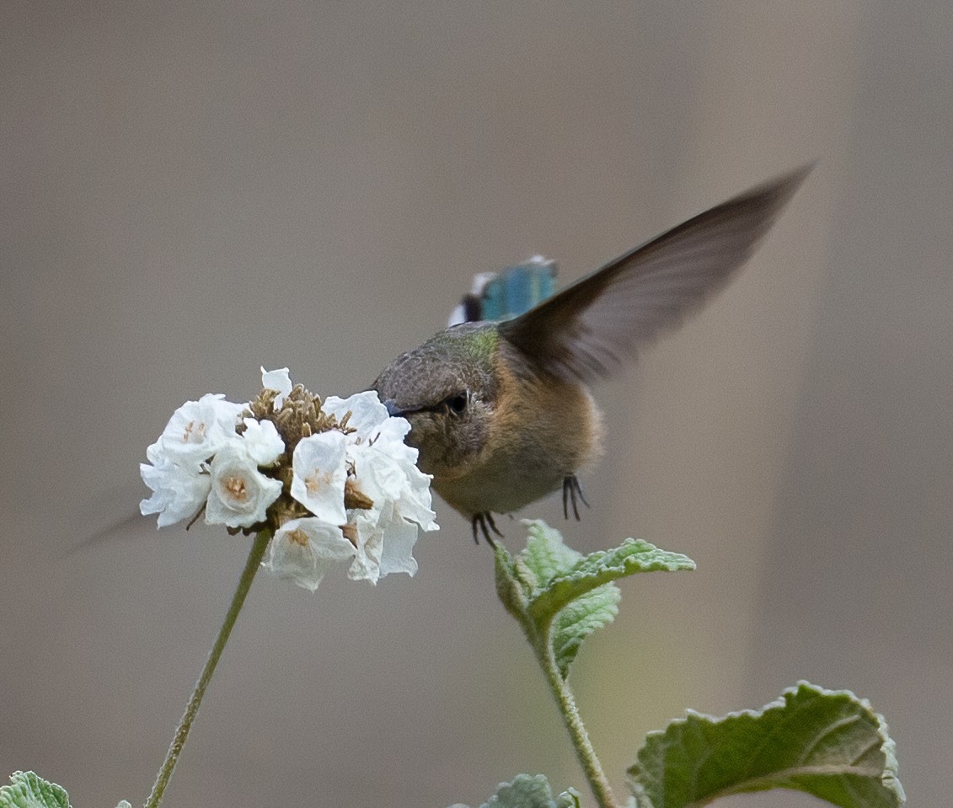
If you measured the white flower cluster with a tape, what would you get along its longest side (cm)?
2.7 cm
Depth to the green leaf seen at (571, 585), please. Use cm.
16.9 cm
